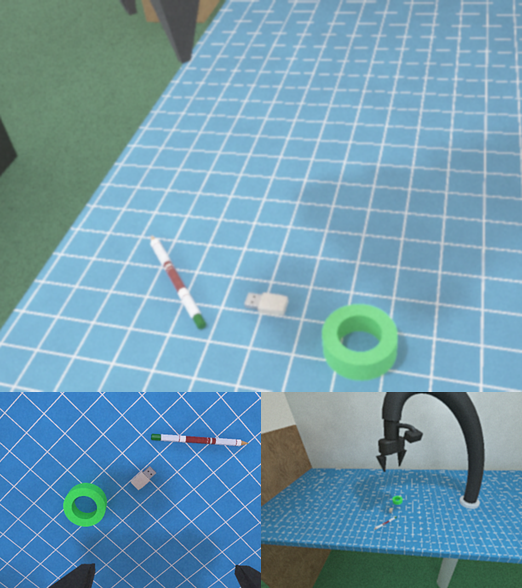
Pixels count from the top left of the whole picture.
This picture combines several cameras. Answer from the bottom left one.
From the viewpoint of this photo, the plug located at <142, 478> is 376 mm away.
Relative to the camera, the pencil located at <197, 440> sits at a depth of 356 mm.
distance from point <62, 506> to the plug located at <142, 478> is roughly 115 mm
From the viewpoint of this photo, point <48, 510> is 404 mm away.
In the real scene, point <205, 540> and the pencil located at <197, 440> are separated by 144 mm, point to point.
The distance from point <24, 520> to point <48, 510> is 37 mm.
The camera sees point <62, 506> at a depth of 401 mm.
